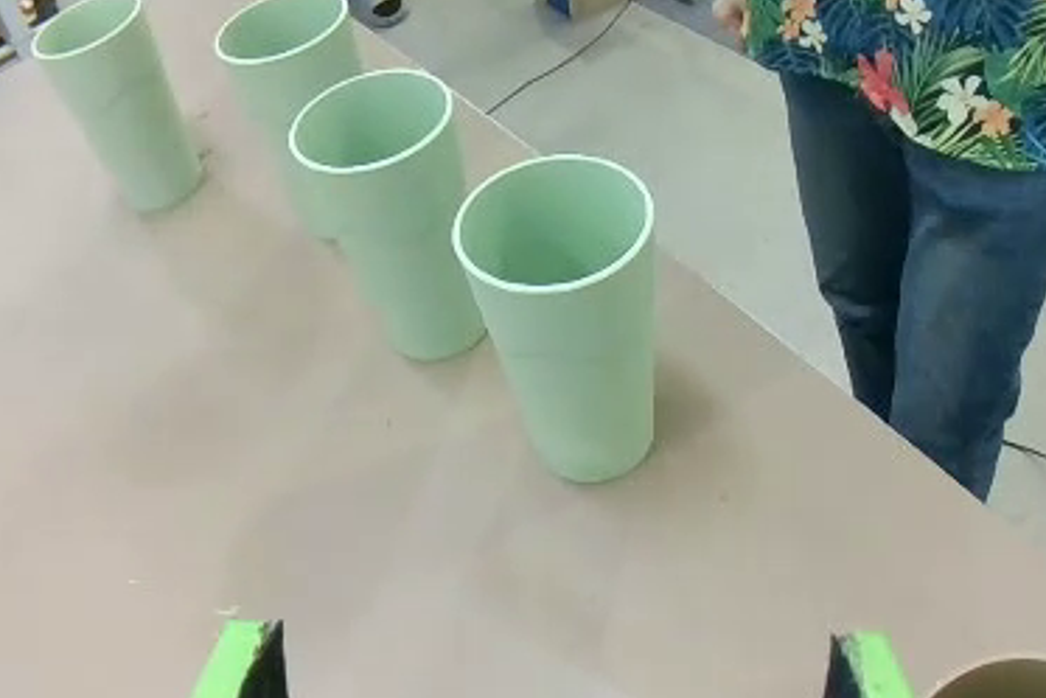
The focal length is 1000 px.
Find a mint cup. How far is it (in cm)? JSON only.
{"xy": [553, 236], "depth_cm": 48.4}
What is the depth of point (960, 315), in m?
0.878
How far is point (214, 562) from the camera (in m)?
0.534
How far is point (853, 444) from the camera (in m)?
0.504
